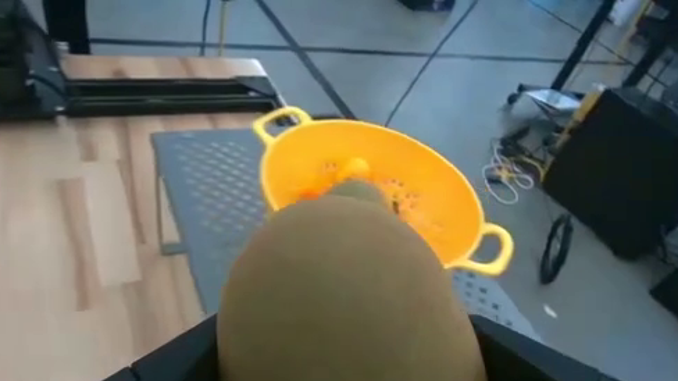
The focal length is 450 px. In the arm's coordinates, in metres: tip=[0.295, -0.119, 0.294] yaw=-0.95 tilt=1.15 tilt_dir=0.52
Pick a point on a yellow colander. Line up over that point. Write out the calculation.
Yellow colander: pixel (431, 209)
Where the gripper would land: (357, 329)
Error right in the image ~ 0.105 m
Error up in the image ~ 0.204 m
Image right, in the arm's axes = (cos(yaw), sin(yaw)) = (cos(-0.95), sin(-0.95)) = (0.582, -0.813)
Image up, in the arm's axes = (-sin(yaw), cos(yaw)) = (0.813, 0.582)
Move = error right * image right + error up * image up = 0.105 * (0.582, -0.813) + 0.204 * (0.813, 0.582) = (0.227, 0.033) m
Goal = tip + move = (0.295, -0.119) + (0.227, 0.033) = (0.522, -0.086) m
Distance to move = sqrt(0.227**2 + 0.033**2) = 0.229 m
Lined up to begin with (within 0.02 m)? 0.229 >= 0.02, so no
